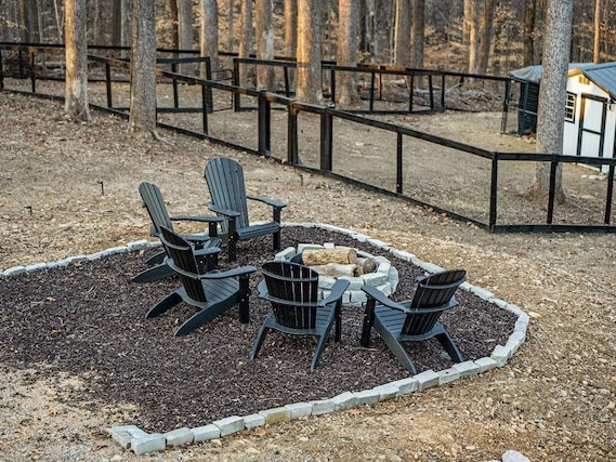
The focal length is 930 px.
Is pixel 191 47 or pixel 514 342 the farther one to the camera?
pixel 191 47

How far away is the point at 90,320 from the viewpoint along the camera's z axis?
725cm

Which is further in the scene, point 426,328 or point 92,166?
point 92,166

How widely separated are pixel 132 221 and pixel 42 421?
5.16 m

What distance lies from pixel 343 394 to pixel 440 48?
3492cm

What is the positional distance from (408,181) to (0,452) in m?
9.80

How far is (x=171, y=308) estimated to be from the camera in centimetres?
743

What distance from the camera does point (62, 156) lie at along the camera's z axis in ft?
44.1

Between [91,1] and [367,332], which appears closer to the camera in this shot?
[367,332]

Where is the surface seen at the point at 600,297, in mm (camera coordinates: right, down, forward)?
(2705, 611, 8555)

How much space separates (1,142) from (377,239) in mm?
7021

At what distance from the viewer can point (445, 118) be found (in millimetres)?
21147

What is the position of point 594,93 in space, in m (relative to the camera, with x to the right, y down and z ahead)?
(5.47, -2.62, 17.61)

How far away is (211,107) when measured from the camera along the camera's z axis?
17.6 meters

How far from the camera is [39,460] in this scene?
506 centimetres

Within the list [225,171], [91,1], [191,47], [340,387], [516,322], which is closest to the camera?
[340,387]

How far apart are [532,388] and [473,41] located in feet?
77.5

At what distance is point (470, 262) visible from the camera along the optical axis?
9.26 m

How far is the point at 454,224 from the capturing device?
11604mm

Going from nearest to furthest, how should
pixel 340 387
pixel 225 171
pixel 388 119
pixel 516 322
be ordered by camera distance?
pixel 340 387, pixel 516 322, pixel 225 171, pixel 388 119

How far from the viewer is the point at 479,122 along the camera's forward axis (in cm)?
2119

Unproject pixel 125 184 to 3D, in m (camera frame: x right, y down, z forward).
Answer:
(-2.41, -0.61, 12.19)

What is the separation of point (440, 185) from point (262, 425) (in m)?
9.11
